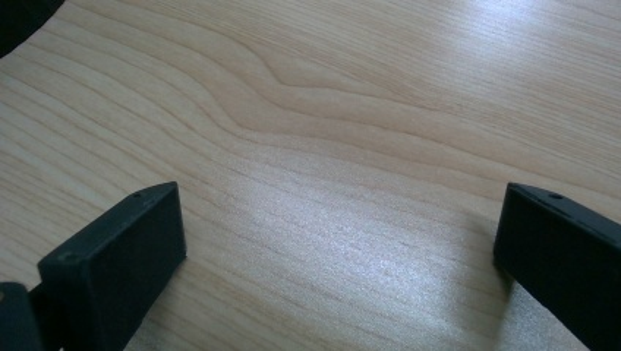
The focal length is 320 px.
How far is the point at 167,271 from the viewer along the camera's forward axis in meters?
0.078

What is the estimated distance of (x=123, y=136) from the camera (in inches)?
4.64

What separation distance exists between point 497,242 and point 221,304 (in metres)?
0.084

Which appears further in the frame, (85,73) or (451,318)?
(85,73)

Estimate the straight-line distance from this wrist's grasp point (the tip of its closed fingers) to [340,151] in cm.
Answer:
1.8

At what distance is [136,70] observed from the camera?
13.2cm

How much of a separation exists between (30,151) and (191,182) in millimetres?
62

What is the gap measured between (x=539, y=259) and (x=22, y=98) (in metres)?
0.182

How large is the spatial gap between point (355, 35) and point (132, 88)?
9.6 cm

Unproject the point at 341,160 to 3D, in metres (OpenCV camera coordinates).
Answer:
(0.012, -0.006, 0.113)

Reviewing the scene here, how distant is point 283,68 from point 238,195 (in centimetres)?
5.9

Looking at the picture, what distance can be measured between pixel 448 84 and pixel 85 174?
0.141 meters

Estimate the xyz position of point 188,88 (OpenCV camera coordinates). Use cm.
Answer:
(-4.9, -3.5, 12.7)

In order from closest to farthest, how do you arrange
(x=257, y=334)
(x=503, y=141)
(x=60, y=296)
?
1. (x=60, y=296)
2. (x=257, y=334)
3. (x=503, y=141)

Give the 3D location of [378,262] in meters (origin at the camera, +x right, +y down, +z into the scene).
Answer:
(0.021, 0.027, 0.098)

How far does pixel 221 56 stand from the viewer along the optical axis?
0.135 metres

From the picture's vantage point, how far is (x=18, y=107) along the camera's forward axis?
0.124 m

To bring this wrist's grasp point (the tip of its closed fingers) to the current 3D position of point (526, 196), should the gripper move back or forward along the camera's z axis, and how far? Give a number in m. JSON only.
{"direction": "back", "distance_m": 0.037}

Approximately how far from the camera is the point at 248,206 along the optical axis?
106 mm

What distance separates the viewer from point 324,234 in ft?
0.333

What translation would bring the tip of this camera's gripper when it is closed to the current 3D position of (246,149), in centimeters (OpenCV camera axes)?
(-3.2, -1.8, 0.3)

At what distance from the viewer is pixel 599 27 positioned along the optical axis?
142 mm

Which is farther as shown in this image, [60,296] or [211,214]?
[211,214]

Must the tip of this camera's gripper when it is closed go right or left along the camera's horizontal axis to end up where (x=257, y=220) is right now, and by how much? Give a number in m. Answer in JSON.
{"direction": "left", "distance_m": 0.026}

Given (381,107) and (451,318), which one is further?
(381,107)

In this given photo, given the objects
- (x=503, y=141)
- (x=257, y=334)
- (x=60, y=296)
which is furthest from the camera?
(x=503, y=141)

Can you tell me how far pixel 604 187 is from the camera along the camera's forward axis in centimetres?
10.9
